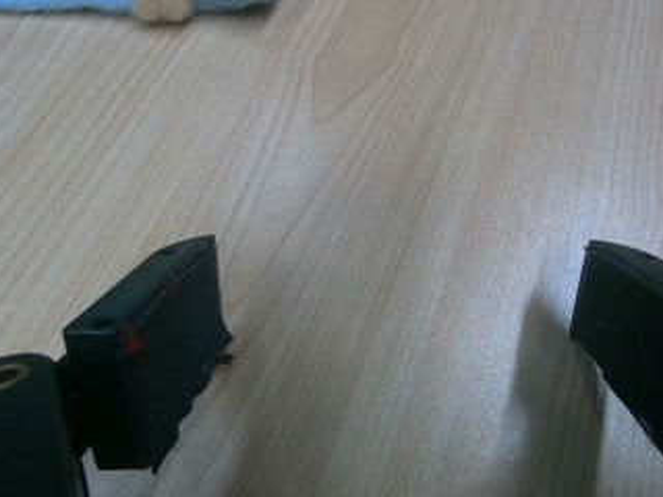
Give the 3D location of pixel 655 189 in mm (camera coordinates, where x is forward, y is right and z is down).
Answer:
(114, 86, -16)

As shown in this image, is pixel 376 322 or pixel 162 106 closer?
pixel 376 322

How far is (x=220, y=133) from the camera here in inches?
5.20

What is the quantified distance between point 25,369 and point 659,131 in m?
0.155

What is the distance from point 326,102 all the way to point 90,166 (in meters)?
0.070

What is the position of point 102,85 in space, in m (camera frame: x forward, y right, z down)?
(0.144, -0.071, -0.051)

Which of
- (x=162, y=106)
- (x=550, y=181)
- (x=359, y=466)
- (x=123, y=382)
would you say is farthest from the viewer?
(x=162, y=106)

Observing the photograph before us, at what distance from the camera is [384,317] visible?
0.105 metres

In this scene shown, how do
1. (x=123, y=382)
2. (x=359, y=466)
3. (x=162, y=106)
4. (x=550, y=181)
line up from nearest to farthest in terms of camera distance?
(x=123, y=382), (x=359, y=466), (x=550, y=181), (x=162, y=106)

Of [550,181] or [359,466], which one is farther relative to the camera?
[550,181]

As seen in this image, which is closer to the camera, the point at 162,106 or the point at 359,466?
the point at 359,466

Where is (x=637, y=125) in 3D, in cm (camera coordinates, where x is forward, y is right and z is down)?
(12.3, 8.7, -3.5)

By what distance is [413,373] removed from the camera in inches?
3.90

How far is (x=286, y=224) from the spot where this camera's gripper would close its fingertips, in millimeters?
31

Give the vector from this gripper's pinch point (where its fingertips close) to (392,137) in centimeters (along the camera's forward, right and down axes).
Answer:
(1.4, 0.1, -3.9)

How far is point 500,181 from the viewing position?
0.118 meters

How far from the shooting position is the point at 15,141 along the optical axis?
0.137 metres

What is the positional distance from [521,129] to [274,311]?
0.279 feet

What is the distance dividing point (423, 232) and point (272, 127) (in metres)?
0.054

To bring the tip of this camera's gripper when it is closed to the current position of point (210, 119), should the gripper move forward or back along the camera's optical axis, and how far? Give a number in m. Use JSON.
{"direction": "forward", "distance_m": 0.022}

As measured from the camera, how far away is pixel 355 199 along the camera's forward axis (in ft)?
0.391

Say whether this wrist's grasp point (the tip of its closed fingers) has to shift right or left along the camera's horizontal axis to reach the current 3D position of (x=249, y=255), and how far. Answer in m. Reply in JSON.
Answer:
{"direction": "left", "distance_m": 0.036}

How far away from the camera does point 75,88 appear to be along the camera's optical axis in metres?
0.145

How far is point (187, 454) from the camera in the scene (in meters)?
0.096

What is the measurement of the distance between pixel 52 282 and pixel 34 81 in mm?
73

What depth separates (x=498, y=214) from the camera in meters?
0.114

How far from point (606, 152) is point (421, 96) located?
0.177 feet
